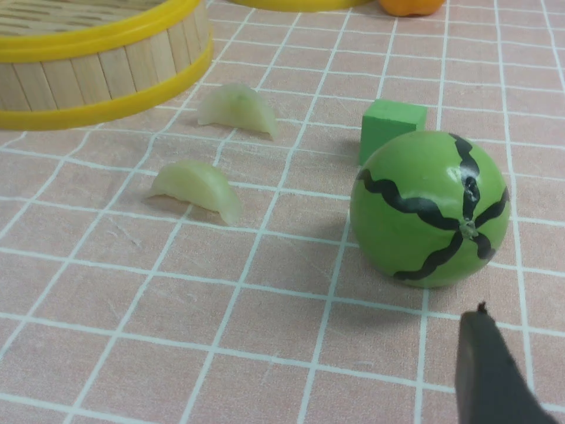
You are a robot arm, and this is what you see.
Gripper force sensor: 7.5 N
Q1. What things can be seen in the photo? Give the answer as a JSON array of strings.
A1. ["toy watermelon", "green block", "two pale crescent-shaped pieces", "round steamer basket with yellow rims", "part of another yellow-rimmed object", "part of an orange object", "dark gripper finger", "checked tablecloth"]

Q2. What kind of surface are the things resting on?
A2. They are on a pinkish-beige surface with a grid of white lines.

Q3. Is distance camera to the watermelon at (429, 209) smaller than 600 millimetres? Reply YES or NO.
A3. YES

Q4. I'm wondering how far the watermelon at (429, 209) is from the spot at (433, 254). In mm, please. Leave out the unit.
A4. 22

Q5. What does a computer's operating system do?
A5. It manages the computer's hardware and lets other programs run on it.

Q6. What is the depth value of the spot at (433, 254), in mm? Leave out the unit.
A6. 241

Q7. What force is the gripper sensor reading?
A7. The gripper force sensor reads 7.5 N.

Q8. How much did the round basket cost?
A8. The photo doesn't show what the basket cost, so I can't tell.

